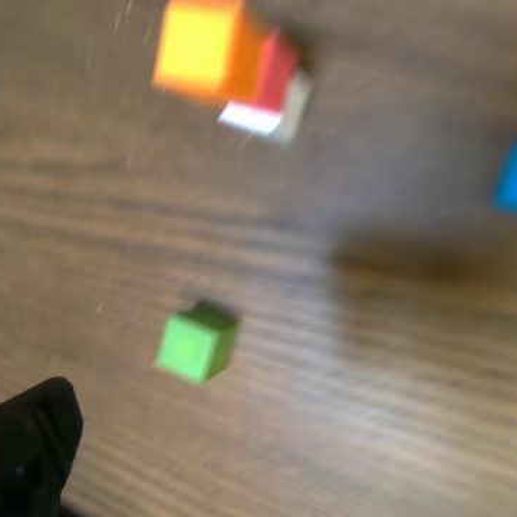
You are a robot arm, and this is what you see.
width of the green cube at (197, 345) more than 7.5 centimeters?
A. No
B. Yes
A. No
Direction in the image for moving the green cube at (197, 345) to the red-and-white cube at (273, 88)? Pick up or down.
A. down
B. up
B. up
